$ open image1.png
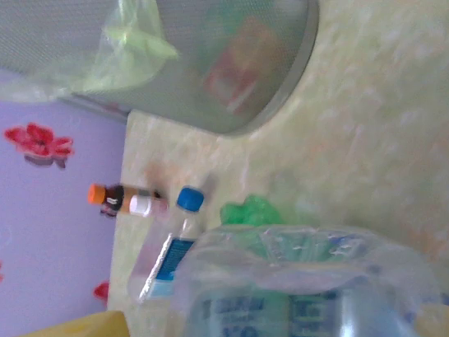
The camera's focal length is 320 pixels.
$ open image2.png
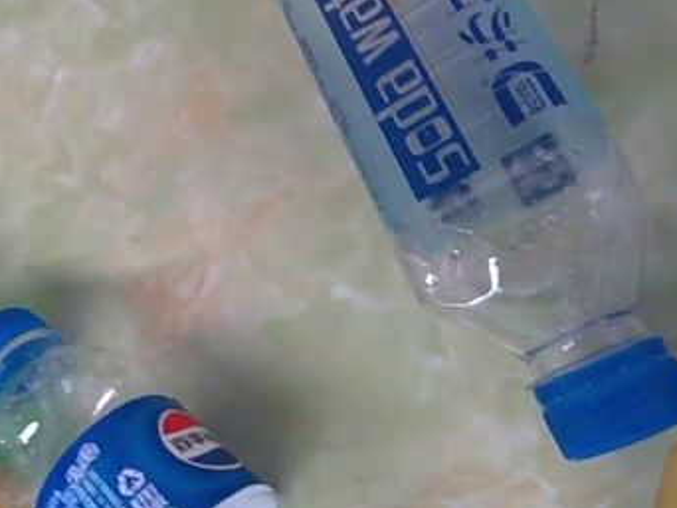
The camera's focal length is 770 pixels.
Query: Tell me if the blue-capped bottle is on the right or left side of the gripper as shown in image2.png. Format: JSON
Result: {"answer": "right"}
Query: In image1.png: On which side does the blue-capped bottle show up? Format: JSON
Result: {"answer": "left"}
